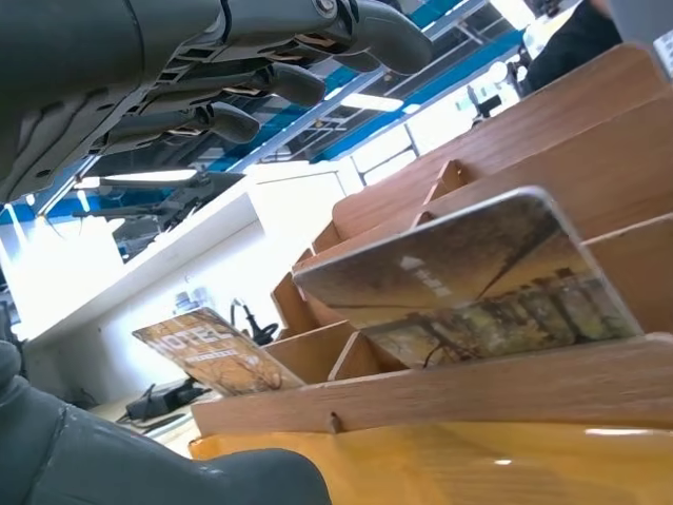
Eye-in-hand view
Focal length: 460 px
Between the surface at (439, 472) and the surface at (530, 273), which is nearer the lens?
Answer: In the comparison between the surface at (530, 273) and the surface at (439, 472), the closer to the camera is the surface at (530, 273).
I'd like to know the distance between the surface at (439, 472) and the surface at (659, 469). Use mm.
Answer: A straight line from the surface at (439, 472) to the surface at (659, 469) would be 49mm long.
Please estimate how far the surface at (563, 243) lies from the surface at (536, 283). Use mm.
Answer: The direct distance between the surface at (563, 243) and the surface at (536, 283) works out to 11mm.
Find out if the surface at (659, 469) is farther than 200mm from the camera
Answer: No.
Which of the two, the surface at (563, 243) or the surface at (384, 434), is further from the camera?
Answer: Of the surface at (563, 243) and the surface at (384, 434), the one farther from the camera is the surface at (384, 434).
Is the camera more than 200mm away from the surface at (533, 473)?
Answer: No.
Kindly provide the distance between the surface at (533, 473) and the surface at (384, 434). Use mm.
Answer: distance from the surface at (533, 473) to the surface at (384, 434) is roughly 40mm
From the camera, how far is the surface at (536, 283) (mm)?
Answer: The surface at (536, 283) sits 81mm from the camera.
